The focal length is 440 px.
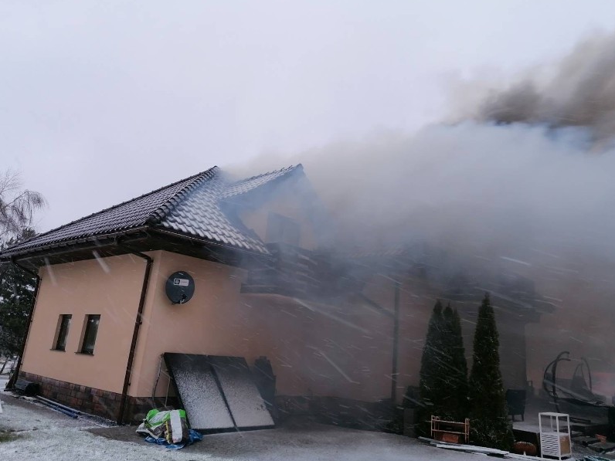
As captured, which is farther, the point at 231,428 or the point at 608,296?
the point at 608,296

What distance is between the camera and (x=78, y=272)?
9453 mm

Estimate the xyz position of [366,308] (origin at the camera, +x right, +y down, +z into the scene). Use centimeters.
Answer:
(137, 181, 1025)

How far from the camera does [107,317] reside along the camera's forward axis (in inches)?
317

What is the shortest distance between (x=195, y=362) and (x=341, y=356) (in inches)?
151

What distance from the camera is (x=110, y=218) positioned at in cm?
923

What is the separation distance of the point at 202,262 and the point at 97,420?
3.03 meters

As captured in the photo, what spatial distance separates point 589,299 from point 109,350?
451 inches

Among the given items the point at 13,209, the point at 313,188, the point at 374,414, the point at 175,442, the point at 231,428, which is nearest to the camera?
the point at 175,442

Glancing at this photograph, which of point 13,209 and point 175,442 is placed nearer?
point 175,442

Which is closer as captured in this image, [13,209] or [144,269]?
[144,269]

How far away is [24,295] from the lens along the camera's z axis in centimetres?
1683

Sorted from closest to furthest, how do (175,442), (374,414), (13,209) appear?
(175,442) → (374,414) → (13,209)

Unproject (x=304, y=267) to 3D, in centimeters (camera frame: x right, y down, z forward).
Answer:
(-7, 78, 923)

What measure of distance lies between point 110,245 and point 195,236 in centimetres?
183

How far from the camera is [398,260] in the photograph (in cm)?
997

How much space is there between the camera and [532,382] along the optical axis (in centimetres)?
1230

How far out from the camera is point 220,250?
8.06 m

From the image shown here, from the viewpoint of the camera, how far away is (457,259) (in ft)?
33.6

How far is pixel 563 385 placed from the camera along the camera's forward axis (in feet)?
41.1

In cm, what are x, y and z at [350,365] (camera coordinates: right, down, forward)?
(98, 309, 1013)

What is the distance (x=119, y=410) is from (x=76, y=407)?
5.19ft

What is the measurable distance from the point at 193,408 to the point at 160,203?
3.72 metres
